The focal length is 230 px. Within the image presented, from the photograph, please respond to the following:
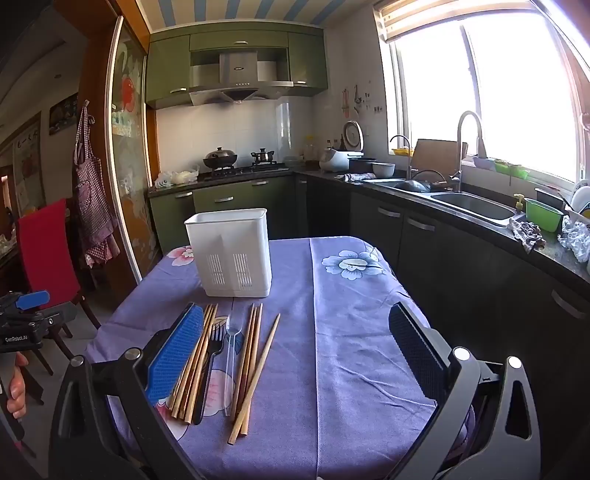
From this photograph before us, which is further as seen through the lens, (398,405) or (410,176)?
(410,176)

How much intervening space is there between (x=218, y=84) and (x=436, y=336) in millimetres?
2135

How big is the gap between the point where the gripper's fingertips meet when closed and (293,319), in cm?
25.1

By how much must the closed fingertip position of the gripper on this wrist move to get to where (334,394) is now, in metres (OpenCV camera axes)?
(0.049, 0.144, 0.097)

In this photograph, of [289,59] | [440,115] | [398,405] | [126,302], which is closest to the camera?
[398,405]

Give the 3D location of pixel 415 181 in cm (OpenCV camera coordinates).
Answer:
(64.2, -32.4, 103.6)

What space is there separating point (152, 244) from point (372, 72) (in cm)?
229.3

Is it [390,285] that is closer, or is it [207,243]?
[207,243]

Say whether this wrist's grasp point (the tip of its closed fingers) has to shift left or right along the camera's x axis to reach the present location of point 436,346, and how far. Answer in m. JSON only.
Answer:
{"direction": "right", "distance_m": 0.052}

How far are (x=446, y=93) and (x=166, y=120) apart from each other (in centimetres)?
246.9

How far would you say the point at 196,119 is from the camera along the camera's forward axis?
1946 mm

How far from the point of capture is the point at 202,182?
1718 mm

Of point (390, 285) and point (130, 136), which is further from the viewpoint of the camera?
point (130, 136)

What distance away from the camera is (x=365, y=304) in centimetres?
38.4

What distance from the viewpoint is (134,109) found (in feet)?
4.025

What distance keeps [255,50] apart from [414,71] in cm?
146.8

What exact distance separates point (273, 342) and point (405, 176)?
1.402 metres

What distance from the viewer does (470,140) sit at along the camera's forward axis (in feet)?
2.972

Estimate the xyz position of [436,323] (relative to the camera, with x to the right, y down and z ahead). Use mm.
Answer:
(543, 303, 701)

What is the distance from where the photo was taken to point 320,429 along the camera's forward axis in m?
0.185

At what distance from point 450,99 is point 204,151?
2.234m

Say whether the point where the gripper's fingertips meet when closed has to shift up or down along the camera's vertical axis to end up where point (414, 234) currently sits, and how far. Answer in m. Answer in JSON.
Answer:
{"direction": "up", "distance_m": 0.073}

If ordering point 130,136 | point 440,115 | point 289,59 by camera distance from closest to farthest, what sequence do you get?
point 440,115 < point 130,136 < point 289,59

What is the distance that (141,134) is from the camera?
1.474 meters

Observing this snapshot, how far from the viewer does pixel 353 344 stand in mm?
301

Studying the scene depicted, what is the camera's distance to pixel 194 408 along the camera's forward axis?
205 mm

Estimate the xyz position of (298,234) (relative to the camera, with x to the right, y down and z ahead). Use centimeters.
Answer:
(4.8, -8.7, 214.9)
